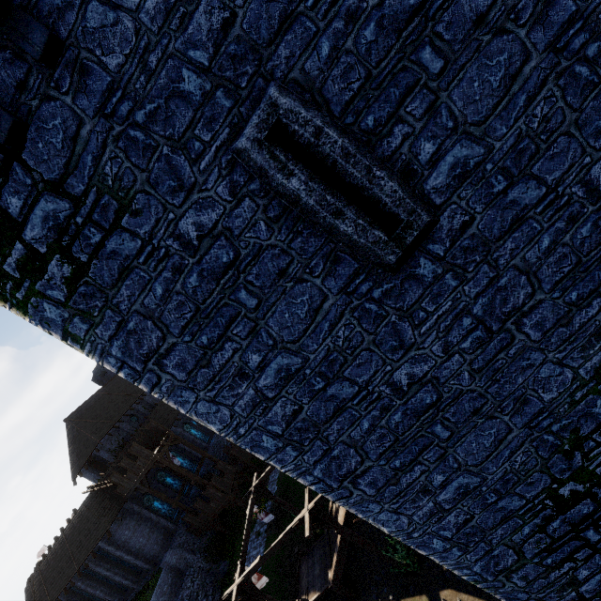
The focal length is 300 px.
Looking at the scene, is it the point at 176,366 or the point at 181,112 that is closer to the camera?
the point at 181,112

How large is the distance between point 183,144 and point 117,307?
91.2 inches

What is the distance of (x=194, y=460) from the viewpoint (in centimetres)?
3800

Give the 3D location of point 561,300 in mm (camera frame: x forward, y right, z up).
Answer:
(4078, 3536, 6)

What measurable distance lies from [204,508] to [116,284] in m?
33.1

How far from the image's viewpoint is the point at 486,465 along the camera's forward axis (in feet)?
15.8

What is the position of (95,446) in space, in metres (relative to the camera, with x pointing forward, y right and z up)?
(35.19, -24.03, -17.10)

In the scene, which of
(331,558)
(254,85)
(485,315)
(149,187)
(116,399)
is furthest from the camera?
(116,399)

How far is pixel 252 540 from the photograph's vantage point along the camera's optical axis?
2642cm

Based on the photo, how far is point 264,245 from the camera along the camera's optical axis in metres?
3.89

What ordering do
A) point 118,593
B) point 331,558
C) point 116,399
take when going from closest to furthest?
point 331,558, point 118,593, point 116,399

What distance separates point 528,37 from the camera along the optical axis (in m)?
3.28

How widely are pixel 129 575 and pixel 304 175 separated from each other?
4070 cm

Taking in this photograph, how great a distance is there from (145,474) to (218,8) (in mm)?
34555

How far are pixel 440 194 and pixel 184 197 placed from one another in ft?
10.4

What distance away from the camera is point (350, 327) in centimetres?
419

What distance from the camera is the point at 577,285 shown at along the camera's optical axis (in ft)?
13.2

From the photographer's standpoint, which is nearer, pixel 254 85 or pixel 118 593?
pixel 254 85

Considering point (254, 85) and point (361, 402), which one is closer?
point (254, 85)

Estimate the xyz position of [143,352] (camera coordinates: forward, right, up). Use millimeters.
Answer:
(4305, -2253, -747)

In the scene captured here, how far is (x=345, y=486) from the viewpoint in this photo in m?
4.95

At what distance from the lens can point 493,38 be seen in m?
3.28

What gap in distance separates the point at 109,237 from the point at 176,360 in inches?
73.3
